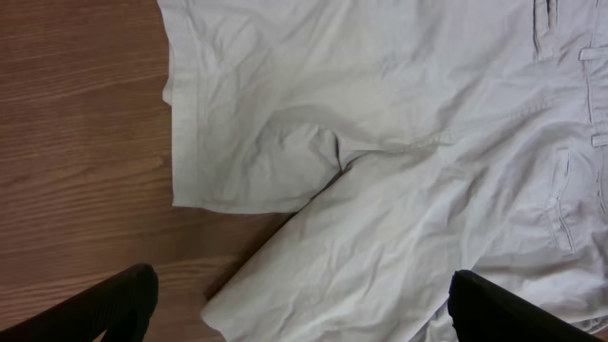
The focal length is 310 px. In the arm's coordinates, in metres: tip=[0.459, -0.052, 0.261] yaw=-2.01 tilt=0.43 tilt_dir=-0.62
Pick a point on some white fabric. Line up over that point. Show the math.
White fabric: at (433, 99)
Going straight down, the gripper lands at: (285, 192)
Error right in the image ≈ 0.175 m
Error up in the image ≈ 0.113 m
Image right, in the arm's axes = (cos(yaw), sin(yaw)) = (cos(-2.01), sin(-2.01)) = (-0.425, -0.905)
Image up, in the arm's axes = (-sin(yaw), cos(yaw)) = (0.905, -0.425)
Move = error right * image right + error up * image up = 0.175 * (-0.425, -0.905) + 0.113 * (0.905, -0.425) = (0.028, -0.206) m
New position = tip + move = (0.459, -0.052) + (0.028, -0.206) = (0.487, -0.258) m
Distance to move = sqrt(0.028^2 + (-0.206)^2) = 0.208 m
Already lined up (within 0.02 m)? 0.208 >= 0.02, so no
